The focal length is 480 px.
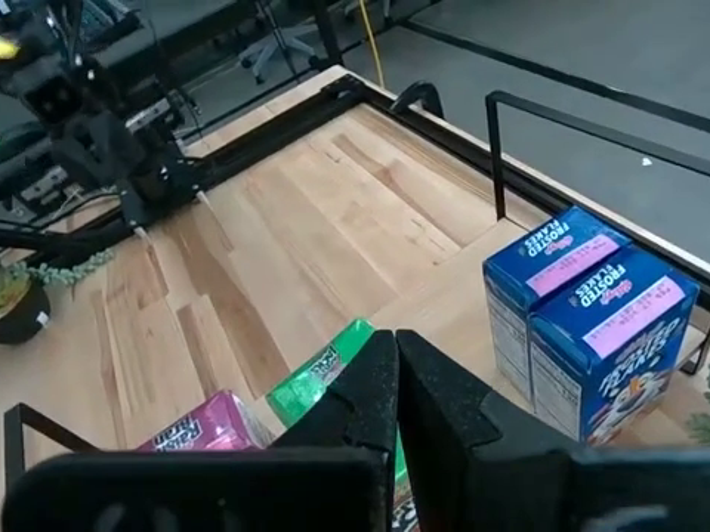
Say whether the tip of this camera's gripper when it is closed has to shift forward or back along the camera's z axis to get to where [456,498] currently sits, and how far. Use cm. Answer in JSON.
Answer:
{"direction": "back", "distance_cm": 4.6}

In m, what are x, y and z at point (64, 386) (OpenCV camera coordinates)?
(-0.346, 0.144, 0.567)

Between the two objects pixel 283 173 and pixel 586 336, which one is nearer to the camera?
pixel 586 336

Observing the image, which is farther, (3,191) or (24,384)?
(3,191)

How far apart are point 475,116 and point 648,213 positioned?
3.467 ft

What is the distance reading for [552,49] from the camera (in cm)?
261.2

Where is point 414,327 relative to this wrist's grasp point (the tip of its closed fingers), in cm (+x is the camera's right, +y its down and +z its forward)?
(4.2, 3.5, 31.0)

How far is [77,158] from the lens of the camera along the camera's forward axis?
0.458 meters

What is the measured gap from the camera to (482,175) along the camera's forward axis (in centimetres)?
59.7

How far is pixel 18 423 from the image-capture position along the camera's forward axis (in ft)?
0.946

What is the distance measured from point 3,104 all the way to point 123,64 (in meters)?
0.548

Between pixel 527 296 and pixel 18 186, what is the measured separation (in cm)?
108.9

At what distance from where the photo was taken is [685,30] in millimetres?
2367

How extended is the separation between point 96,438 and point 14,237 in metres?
0.365

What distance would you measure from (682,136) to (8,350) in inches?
87.80

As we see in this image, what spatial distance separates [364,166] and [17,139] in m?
0.768

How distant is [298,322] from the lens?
52.5 cm

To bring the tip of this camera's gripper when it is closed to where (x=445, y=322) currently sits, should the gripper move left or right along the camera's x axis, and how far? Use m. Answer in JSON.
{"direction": "right", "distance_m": 0.068}

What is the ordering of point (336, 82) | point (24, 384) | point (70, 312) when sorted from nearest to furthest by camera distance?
point (24, 384) → point (70, 312) → point (336, 82)

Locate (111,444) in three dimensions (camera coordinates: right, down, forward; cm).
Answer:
(-24.9, 18.3, 48.8)

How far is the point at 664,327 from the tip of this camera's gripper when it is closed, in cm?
19.9

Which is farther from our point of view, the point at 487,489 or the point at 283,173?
the point at 283,173

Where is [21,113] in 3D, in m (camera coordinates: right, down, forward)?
(-0.803, -0.369, 1.145)

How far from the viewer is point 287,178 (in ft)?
2.396

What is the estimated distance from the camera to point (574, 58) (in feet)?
8.164

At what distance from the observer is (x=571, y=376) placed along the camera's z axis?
0.242 meters

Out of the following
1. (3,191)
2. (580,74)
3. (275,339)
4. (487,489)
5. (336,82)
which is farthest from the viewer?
(580,74)
